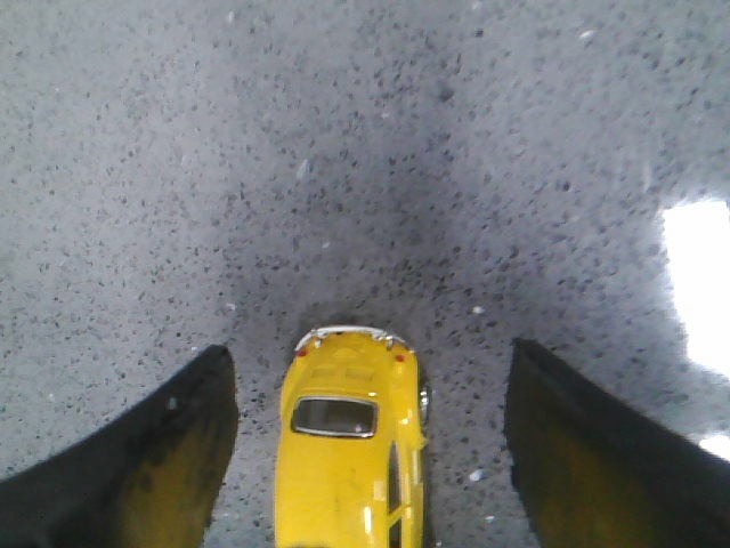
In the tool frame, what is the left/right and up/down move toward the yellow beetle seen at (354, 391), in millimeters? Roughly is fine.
2 mm left; 21 mm down
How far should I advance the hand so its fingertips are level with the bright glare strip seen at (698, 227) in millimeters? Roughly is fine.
roughly 49 mm
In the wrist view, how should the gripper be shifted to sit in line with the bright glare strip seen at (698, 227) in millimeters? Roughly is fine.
92 mm right; 23 mm up
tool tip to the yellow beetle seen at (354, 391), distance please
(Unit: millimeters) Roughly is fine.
roughly 43 mm
